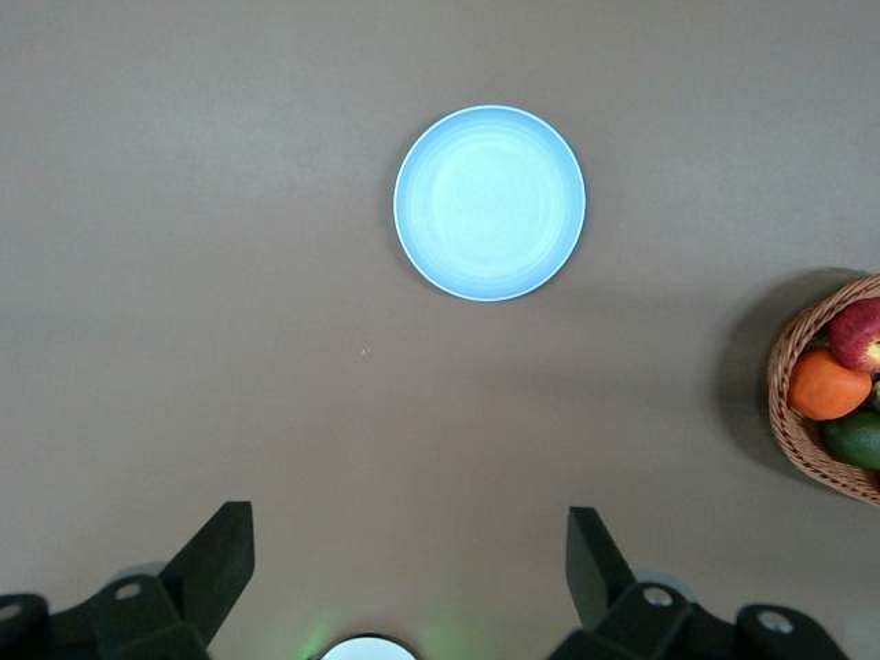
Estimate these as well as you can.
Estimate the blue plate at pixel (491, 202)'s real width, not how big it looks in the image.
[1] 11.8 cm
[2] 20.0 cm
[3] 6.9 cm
2
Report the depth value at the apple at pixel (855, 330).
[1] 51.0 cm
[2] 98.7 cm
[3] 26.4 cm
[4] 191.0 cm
1
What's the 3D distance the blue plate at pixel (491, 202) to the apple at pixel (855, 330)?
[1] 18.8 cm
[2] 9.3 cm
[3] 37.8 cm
3
